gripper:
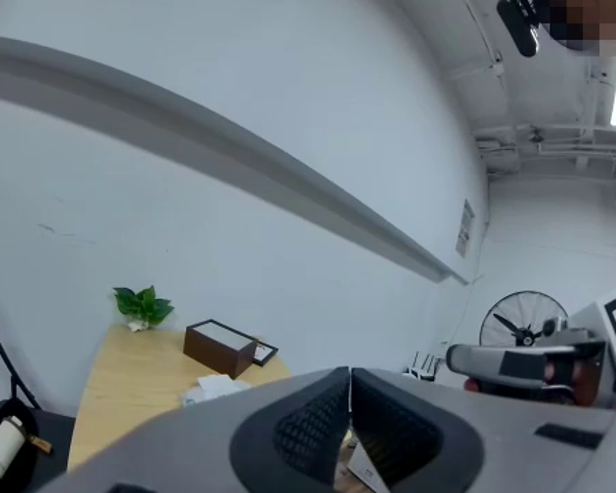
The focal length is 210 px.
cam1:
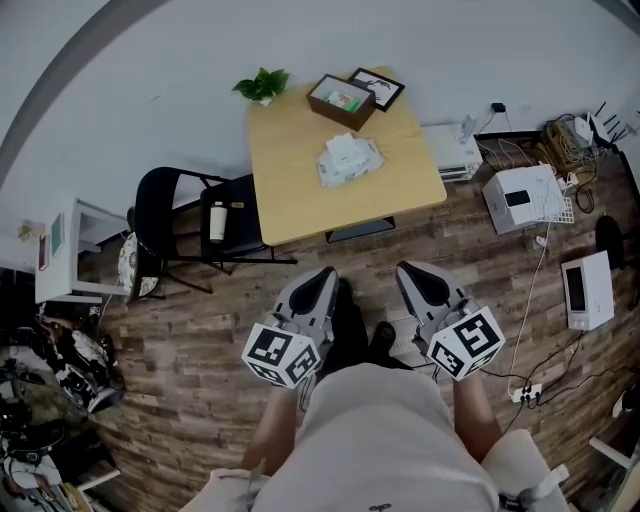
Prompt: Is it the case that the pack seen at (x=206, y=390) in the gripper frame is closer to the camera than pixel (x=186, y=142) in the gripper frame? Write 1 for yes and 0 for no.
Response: 1

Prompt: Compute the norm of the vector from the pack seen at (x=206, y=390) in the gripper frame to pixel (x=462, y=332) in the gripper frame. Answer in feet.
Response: The distance from the pack seen at (x=206, y=390) in the gripper frame to pixel (x=462, y=332) in the gripper frame is 9.0 feet.

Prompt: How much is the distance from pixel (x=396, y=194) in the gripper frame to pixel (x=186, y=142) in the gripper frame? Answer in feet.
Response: The straight-line distance between pixel (x=396, y=194) in the gripper frame and pixel (x=186, y=142) in the gripper frame is 3.4 feet.

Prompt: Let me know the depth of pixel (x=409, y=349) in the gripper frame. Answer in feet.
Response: The range from the camera to pixel (x=409, y=349) in the gripper frame is 5.7 feet.

